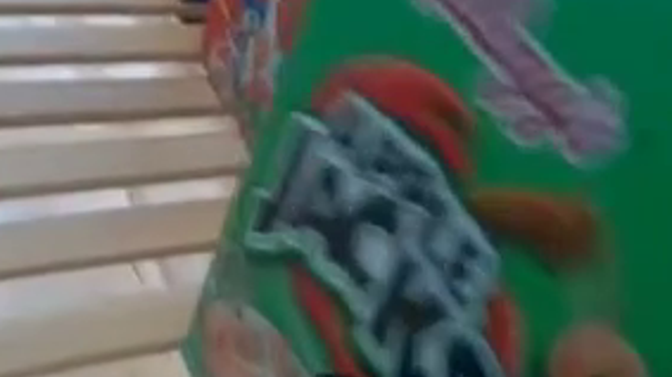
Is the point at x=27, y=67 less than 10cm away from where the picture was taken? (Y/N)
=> N
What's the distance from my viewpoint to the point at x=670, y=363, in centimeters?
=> 7cm
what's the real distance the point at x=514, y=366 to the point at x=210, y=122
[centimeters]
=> 16cm
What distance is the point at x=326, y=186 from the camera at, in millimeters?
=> 109mm
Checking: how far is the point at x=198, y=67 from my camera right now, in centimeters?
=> 25cm
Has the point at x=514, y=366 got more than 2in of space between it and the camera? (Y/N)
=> Y
